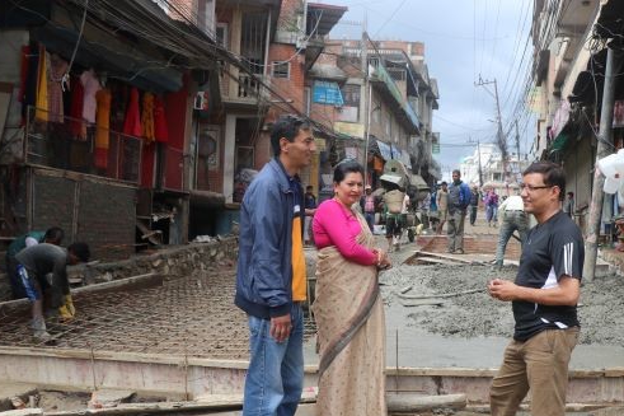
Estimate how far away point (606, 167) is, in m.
7.779
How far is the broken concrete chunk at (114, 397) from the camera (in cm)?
464.1
